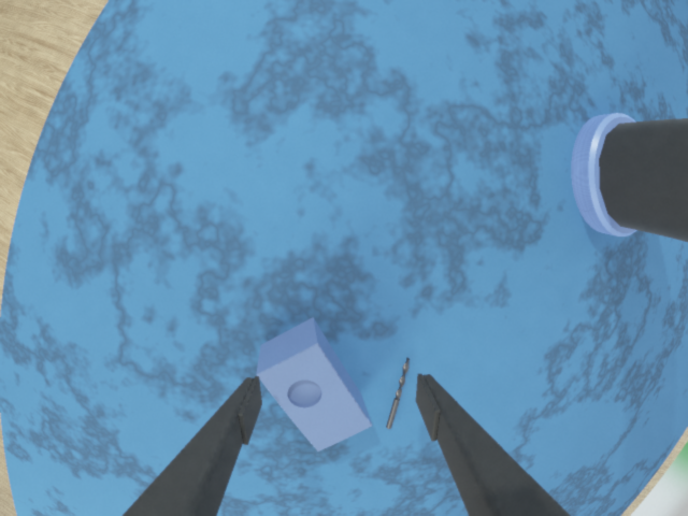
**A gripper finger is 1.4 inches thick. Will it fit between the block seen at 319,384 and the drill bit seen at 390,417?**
no

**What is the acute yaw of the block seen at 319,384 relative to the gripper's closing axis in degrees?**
63 degrees

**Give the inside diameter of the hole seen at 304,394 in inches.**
0.7 inches

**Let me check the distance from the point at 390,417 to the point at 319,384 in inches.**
3.0 inches

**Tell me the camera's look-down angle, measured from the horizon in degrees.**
75 degrees

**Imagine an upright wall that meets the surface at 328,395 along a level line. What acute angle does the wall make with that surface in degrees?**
90 degrees

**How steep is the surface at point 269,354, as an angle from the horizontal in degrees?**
90 degrees

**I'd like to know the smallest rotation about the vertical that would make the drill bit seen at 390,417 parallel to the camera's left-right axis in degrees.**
80 degrees

